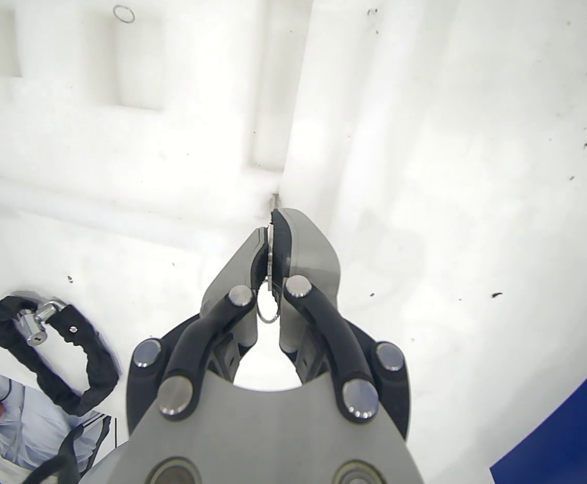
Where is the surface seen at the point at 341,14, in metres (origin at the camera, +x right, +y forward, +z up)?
(0.025, 0.115, 0.117)

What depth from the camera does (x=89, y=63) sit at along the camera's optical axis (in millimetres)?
131

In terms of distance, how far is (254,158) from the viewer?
0.162 meters

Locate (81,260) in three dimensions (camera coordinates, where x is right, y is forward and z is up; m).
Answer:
(-0.215, 0.231, -0.019)

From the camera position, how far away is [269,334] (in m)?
0.249

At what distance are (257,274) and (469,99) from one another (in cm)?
15.9

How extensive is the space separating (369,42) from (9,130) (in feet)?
0.863

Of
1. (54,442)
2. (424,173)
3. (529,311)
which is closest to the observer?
(424,173)

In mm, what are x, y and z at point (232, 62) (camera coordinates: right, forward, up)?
(-35, 129, 103)

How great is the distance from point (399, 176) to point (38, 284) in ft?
1.280

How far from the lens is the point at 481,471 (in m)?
0.341

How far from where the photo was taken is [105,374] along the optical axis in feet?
0.959

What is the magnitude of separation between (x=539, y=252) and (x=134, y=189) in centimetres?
30.8

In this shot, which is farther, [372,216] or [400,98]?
[372,216]

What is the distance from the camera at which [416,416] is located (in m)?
0.288

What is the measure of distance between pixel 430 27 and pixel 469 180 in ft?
0.311

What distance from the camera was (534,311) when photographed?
8.03 inches

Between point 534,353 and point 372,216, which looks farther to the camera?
point 534,353

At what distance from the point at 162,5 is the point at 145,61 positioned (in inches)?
1.26

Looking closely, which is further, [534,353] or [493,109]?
[534,353]

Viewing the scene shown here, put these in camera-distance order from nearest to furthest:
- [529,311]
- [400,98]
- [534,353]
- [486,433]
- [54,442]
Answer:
[400,98], [529,311], [534,353], [486,433], [54,442]

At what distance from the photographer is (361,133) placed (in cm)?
14.7

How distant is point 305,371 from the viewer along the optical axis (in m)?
0.086
